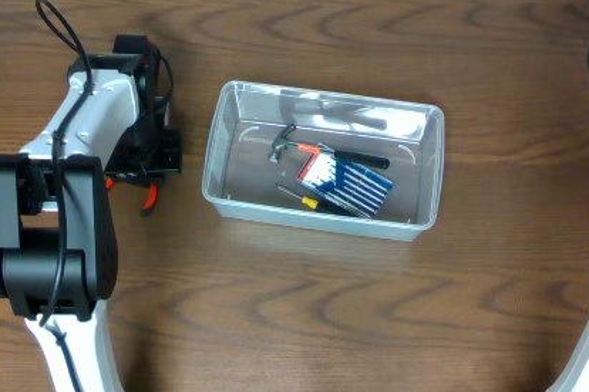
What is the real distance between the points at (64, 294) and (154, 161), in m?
0.335
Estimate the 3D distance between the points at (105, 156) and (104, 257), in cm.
11.4
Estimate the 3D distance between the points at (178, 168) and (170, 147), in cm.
3.5
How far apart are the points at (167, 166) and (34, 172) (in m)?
0.319
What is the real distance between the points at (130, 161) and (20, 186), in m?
0.290
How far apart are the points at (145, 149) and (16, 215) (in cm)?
30.6
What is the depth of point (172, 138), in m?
0.878
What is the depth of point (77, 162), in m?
0.532
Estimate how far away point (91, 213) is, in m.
0.525
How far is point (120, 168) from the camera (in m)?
0.860
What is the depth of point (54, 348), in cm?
58.7
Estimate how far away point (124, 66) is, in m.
0.695
